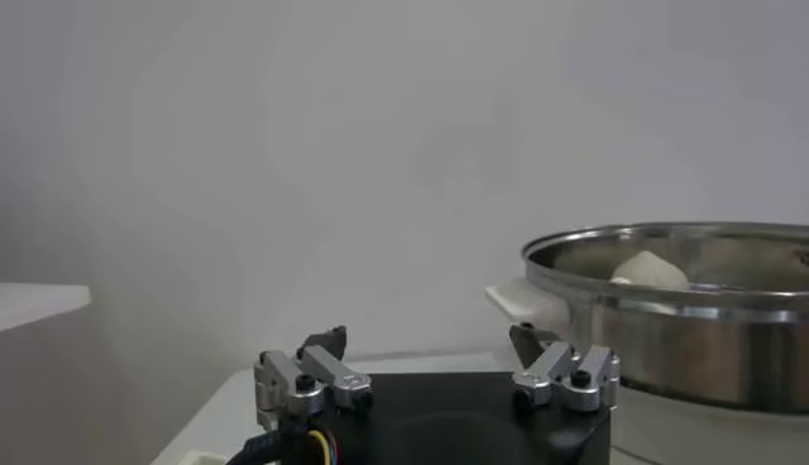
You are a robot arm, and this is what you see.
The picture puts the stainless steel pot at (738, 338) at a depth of 243 mm.
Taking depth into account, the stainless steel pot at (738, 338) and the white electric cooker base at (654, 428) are 82 mm apart.
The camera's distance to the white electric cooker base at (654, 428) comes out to 276 mm.
